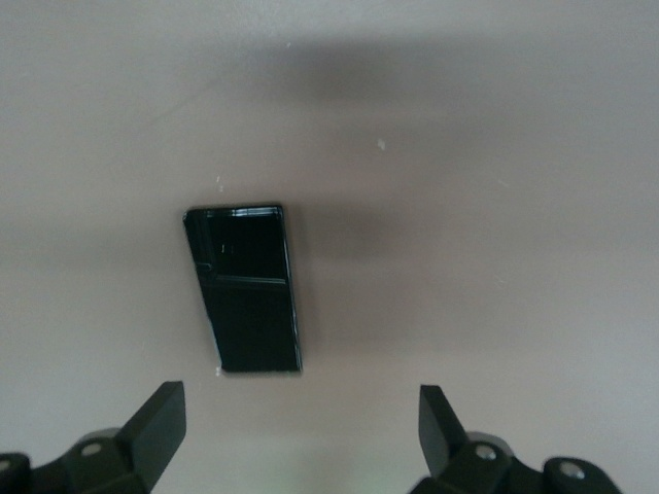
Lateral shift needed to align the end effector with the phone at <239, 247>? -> Left 2.2in
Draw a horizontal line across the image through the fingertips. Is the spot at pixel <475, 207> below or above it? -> Above
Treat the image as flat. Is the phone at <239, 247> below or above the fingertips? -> Above
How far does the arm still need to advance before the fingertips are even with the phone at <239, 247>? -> ~5.2in
